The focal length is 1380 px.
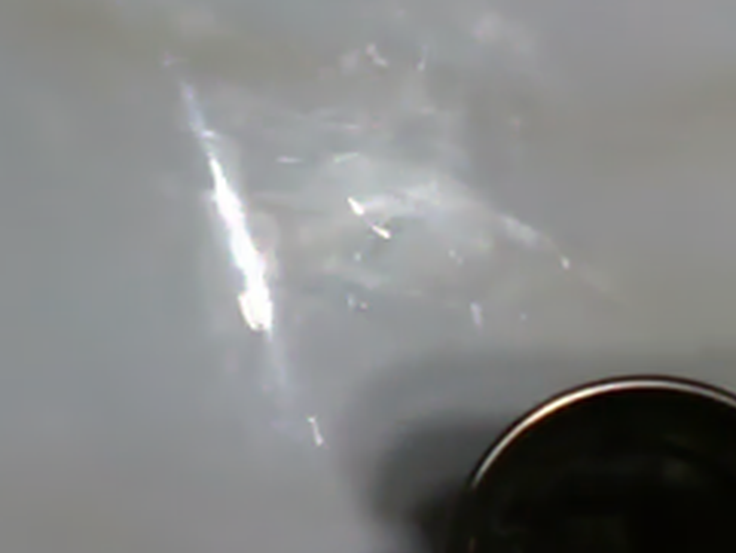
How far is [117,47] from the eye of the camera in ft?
0.739

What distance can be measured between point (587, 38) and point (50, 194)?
9.1cm

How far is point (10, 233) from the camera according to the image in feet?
0.735

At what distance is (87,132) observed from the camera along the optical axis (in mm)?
225

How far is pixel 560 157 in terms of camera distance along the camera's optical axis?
0.223 meters

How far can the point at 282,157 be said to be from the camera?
8.82 inches

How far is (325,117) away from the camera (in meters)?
0.224

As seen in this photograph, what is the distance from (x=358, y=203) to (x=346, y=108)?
0.051 ft

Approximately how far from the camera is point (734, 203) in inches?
8.76

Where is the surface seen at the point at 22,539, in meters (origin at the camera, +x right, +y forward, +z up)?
(-0.056, 0.222, -0.042)

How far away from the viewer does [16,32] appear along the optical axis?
0.226m

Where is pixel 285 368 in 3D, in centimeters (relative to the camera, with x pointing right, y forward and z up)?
(-1.3, 22.3, -1.5)

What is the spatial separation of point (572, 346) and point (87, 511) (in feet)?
0.270

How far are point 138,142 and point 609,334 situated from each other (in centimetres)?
8.2

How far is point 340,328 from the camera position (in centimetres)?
22.3

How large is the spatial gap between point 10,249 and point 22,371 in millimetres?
20

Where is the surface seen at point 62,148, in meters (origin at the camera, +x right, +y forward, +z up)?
(-0.050, 0.225, 0.021)

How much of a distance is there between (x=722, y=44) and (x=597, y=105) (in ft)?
0.072
